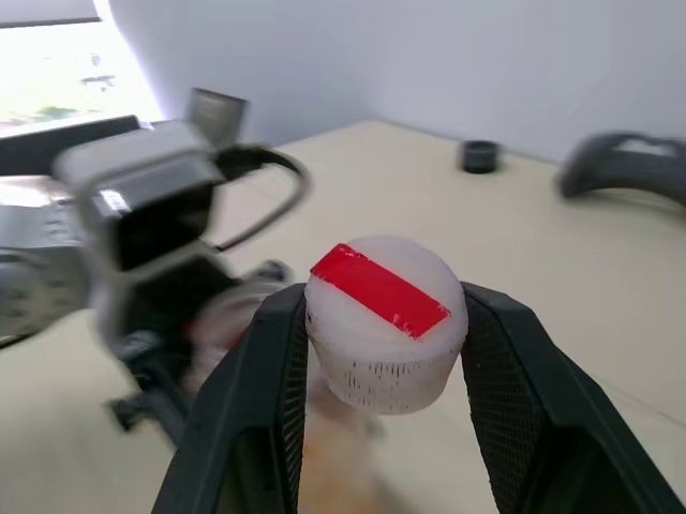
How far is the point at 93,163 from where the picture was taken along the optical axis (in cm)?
13.8

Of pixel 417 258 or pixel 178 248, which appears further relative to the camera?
pixel 178 248

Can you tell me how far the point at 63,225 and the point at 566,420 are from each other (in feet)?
0.793

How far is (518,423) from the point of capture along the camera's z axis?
0.064m

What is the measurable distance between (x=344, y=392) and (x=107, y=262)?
113 mm

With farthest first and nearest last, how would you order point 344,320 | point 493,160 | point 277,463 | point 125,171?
point 493,160 → point 125,171 → point 344,320 → point 277,463

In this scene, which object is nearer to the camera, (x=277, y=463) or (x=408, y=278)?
(x=277, y=463)

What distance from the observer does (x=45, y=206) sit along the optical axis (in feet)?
0.761

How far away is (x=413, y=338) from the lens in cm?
7.9

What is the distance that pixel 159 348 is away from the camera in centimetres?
16.2

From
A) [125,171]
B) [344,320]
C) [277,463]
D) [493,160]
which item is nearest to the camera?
[277,463]

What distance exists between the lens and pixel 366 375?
0.270ft

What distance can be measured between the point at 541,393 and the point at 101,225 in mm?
136

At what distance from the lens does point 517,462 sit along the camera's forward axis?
65mm

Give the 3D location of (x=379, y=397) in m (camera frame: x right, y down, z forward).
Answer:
(0.008, 0.029, 0.086)

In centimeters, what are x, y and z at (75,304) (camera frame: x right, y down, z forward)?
(-14.3, 2.5, 22.7)

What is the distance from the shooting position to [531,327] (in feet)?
0.237

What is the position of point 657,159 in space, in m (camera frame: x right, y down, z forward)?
(0.366, -0.114, 0.479)

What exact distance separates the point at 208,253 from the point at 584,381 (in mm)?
163

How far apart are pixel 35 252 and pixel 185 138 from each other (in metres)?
0.116

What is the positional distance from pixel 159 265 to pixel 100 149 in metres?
0.052

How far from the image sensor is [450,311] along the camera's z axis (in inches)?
3.26

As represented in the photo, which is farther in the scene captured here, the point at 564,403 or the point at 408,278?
the point at 408,278
